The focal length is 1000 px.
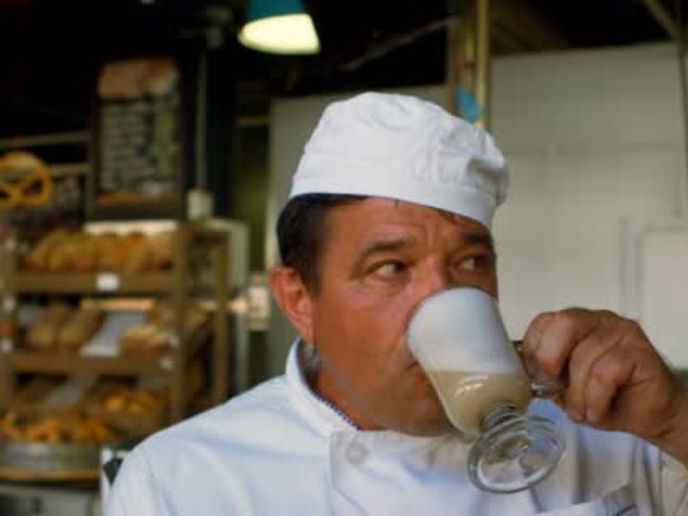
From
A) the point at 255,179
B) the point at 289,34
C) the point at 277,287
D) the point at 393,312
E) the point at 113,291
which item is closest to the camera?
the point at 393,312

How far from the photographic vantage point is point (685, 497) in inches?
54.8

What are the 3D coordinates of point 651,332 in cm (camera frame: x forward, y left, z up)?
(480, -150, -37)

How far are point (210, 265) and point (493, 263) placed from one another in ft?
11.4

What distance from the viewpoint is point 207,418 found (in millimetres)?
1540

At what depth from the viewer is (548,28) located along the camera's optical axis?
561 centimetres

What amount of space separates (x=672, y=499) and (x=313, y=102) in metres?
4.38

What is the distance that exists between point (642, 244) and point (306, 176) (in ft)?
12.3

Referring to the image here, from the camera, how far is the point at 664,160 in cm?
478

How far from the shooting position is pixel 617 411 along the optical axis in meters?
1.17

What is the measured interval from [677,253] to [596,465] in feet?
11.6

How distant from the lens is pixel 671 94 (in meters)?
4.75

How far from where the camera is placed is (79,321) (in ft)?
15.3

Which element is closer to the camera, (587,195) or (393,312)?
(393,312)

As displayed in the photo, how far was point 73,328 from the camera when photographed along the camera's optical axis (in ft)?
15.2

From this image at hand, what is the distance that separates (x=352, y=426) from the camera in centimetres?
146

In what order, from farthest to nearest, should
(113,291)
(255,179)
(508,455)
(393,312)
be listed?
(255,179), (113,291), (393,312), (508,455)

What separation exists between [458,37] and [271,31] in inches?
24.0

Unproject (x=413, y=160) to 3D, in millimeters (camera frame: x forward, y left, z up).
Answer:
(1294, -90, 127)

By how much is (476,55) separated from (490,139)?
1.66 metres

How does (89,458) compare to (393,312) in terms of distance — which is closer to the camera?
(393,312)

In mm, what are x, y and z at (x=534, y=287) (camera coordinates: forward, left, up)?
(5022, -964, -151)

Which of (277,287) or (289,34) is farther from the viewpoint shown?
(289,34)
